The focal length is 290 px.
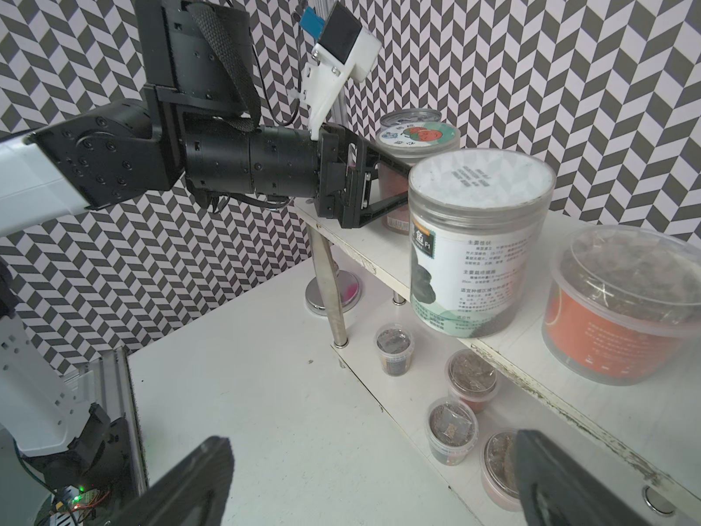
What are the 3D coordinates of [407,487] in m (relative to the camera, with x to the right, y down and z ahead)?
(0.086, 0.318, 0.432)

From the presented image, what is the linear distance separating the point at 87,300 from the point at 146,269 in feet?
0.41

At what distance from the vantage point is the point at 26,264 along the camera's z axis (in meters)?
0.56

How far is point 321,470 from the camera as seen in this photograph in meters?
0.46

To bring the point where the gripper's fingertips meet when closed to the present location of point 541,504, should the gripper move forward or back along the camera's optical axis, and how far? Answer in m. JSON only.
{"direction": "back", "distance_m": 0.019}

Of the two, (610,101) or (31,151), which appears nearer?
(31,151)

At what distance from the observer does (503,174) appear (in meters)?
0.18

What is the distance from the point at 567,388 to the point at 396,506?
359 mm

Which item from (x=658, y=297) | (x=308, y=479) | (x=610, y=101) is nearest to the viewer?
(x=658, y=297)

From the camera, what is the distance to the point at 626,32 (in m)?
0.35

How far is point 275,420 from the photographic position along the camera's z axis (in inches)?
21.01

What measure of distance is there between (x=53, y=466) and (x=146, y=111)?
46.9 centimetres

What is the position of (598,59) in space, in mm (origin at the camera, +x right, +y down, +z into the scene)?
(317, -243, 382)

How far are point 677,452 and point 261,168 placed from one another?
1.029 feet

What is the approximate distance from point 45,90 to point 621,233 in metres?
0.77

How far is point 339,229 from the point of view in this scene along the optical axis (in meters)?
0.35

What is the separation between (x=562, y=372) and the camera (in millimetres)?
186

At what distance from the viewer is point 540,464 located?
74 millimetres

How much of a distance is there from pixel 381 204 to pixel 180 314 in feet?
2.42

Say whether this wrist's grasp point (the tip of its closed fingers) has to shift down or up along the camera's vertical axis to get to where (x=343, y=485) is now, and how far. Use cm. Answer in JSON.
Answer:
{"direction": "down", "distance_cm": 26.8}

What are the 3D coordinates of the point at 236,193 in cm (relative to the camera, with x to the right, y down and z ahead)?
(-11.3, -6.4, 29.5)

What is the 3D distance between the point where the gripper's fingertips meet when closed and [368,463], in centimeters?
44.6

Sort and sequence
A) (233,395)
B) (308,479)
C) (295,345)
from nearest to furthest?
(308,479), (233,395), (295,345)

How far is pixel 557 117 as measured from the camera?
0.44m

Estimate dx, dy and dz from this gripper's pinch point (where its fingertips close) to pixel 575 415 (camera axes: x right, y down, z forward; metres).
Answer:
(0.127, 0.029, 0.077)

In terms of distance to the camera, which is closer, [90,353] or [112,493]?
[112,493]

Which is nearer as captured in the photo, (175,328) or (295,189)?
(295,189)
